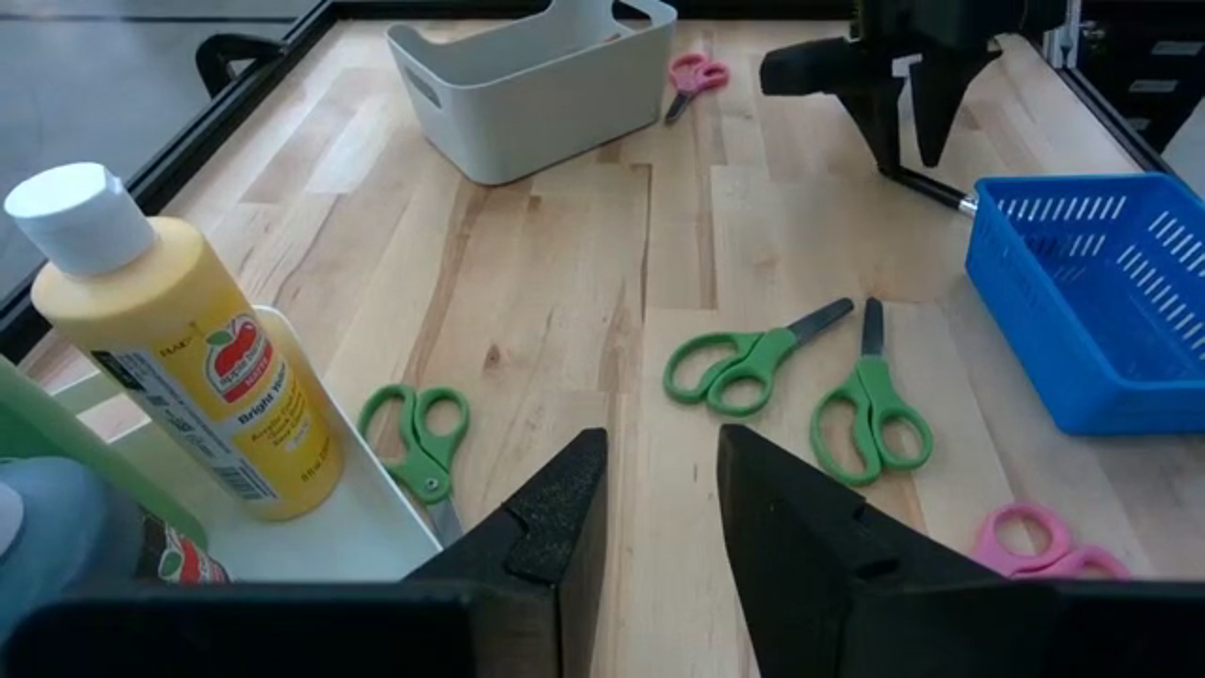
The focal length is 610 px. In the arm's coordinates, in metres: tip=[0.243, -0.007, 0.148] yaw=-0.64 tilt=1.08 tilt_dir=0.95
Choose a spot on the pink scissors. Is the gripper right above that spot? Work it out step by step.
Pink scissors: at (1064, 562)
Where the gripper would land: below the image
Offset right in the image ≈ 0.178 m
Offset up in the image ≈ 0.043 m
Image right, in the arm's axes = (cos(yaw), sin(yaw)) = (cos(-0.64), sin(-0.64)) = (0.802, -0.597)
Image up, in the arm's axes = (-sin(yaw), cos(yaw)) = (0.597, 0.802)
Move = offset right * image right + offset up * image up = 0.178 * (0.802, -0.597) + 0.043 * (0.597, 0.802) = (0.168, -0.072) m
Target = tip + move = (0.243, -0.007) + (0.168, -0.072) = (0.411, -0.079) m
Length of the move = sqrt(0.168^2 + (-0.072)^2) = 0.183 m
Lined up (within 0.02 m)? 0.183 >= 0.02, so no
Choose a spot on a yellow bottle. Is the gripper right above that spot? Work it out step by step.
Yellow bottle: at (140, 298)
Where the gripper would land: below the image
Offset right in the image ≈ -0.150 m
Offset up in the image ≈ 0.071 m
Image right, in the arm's axes = (cos(yaw), sin(yaw)) = (cos(-0.64), sin(-0.64)) = (0.802, -0.597)
Image up, in the arm's axes = (-sin(yaw), cos(yaw)) = (0.597, 0.802)
Move = offset right * image right + offset up * image up = -0.150 * (0.802, -0.597) + 0.071 * (0.597, 0.802) = (-0.078, 0.146) m
Target = tip + move = (0.243, -0.007) + (-0.078, 0.146) = (0.165, 0.139) m
Length of the move = sqrt((-0.078)^2 + 0.146^2) = 0.166 m
Lined up (within 0.02 m)? 0.166 >= 0.02, so no
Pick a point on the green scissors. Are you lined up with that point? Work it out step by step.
Green scissors: at (763, 347)
Where the gripper would land: below the image
Offset right in the image ≈ 0.070 m
Offset up in the image ≈ 0.163 m
Image right, in the arm's axes = (cos(yaw), sin(yaw)) = (cos(-0.64), sin(-0.64)) = (0.802, -0.597)
Image up, in the arm's axes = (-sin(yaw), cos(yaw)) = (0.597, 0.802)
Move = offset right * image right + offset up * image up = 0.070 * (0.802, -0.597) + 0.163 * (0.597, 0.802) = (0.153, 0.089) m
Target = tip + move = (0.243, -0.007) + (0.153, 0.089) = (0.396, 0.082) m
Length of the move = sqrt(0.153^2 + 0.089^2) = 0.177 m
Lined up (within 0.02 m)? 0.177 >= 0.02, so no
